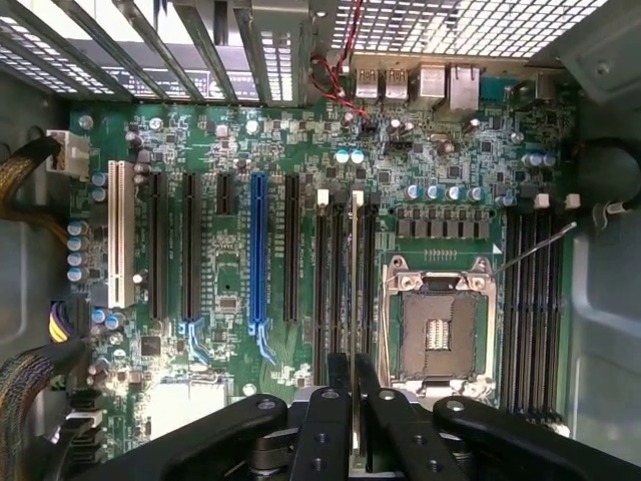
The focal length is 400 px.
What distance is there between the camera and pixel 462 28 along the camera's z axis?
18.2cm

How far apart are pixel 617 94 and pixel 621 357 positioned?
14.4 centimetres

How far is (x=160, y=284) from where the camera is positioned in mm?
234

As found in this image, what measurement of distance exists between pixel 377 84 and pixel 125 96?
5.83 inches

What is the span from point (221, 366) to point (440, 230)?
0.162 m

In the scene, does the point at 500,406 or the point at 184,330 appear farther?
the point at 500,406

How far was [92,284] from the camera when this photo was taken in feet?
0.790

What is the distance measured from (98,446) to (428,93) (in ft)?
0.956

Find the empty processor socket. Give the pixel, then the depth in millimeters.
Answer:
(435, 321), 254 millimeters

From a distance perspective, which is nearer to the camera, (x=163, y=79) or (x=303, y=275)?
(x=163, y=79)

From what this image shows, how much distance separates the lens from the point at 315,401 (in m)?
0.105

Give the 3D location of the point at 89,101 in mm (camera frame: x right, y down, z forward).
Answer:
(-140, -87, 237)

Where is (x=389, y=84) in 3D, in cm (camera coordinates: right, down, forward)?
(4.1, -9.5, 23.2)

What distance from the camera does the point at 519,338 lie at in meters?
0.256

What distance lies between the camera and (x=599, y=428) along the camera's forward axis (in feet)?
0.776

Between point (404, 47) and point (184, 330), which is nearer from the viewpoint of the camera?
point (404, 47)

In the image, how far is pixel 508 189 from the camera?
0.255 metres

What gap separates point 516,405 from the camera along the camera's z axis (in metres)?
0.258

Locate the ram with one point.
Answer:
(354, 271)
